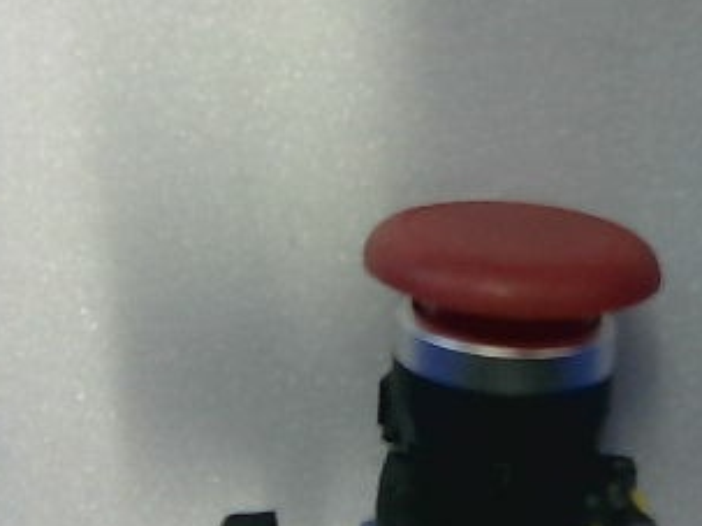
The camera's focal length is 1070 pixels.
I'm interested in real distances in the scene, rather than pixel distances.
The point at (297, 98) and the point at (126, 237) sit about 3.4 cm from each other.
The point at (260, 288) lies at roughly 16.6 cm from the camera.
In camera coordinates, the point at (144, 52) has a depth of 16.0 cm.
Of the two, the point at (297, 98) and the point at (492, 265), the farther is the point at (297, 98).
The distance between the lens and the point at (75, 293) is 16.9 cm.
